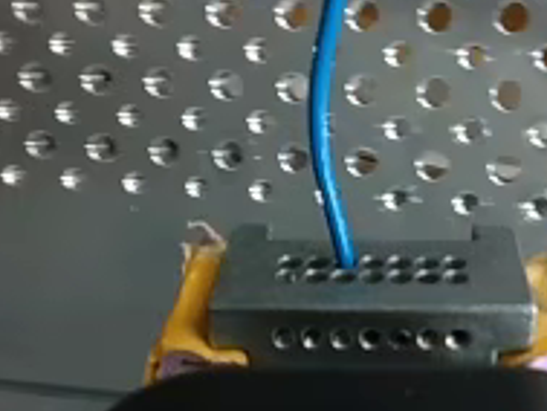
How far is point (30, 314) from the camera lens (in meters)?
0.294

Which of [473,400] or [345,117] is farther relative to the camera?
[345,117]

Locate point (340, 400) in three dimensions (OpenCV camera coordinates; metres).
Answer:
(0.006, 0.019, 0.084)

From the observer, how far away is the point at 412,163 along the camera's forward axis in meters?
0.244

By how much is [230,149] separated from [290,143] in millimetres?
20

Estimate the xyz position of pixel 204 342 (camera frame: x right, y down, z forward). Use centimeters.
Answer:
(-0.9, 1.9, 12.0)

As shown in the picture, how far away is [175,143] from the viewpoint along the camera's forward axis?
0.266 m

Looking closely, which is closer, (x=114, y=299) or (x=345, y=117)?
(x=345, y=117)

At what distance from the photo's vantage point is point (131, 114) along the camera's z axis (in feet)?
0.888

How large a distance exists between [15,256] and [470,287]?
208 millimetres

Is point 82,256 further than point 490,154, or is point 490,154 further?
point 82,256

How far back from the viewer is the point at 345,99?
246mm

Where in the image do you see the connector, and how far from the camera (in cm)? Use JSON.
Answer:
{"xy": [366, 290], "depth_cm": 11.5}

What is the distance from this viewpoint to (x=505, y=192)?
23.7 centimetres

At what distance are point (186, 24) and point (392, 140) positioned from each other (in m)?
0.069

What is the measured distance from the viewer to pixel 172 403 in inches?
3.39

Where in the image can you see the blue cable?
[322, 88]

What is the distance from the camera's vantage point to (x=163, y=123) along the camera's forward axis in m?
0.265
